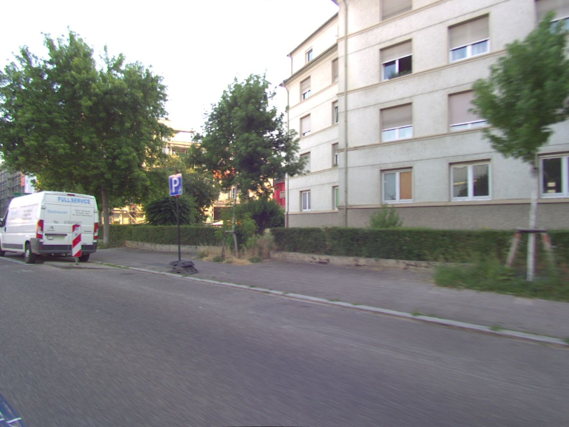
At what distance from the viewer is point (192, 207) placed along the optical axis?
25.5m

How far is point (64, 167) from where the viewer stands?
17612 millimetres

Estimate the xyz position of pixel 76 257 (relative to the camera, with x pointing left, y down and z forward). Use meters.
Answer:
(8.03, 1.67, 13.29)

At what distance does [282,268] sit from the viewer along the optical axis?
1112 cm

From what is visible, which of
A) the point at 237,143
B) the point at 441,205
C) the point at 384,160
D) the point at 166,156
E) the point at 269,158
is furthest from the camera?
the point at 166,156

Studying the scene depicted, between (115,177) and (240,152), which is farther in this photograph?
(115,177)

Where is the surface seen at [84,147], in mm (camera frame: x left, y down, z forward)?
(11065, -3538, 19026)

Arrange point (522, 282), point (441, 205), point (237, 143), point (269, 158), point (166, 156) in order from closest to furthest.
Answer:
point (522, 282)
point (237, 143)
point (269, 158)
point (441, 205)
point (166, 156)

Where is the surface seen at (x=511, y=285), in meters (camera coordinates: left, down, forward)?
(-4.56, 1.41, 7.40)

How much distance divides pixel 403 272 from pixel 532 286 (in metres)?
3.13

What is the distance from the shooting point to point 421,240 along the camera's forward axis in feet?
32.6

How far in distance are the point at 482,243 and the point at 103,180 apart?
17.6m

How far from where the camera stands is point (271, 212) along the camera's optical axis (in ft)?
55.7

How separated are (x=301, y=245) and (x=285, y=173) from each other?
2510 mm

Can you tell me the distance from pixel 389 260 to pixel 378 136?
949 cm

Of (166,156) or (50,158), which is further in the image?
(166,156)

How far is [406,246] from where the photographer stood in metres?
10.1

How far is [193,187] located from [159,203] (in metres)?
12.8

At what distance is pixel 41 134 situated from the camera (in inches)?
640

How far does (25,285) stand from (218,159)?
6.84 m

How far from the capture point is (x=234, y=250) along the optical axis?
1319 cm

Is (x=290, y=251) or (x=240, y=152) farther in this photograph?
(x=290, y=251)

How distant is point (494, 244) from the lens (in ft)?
29.1
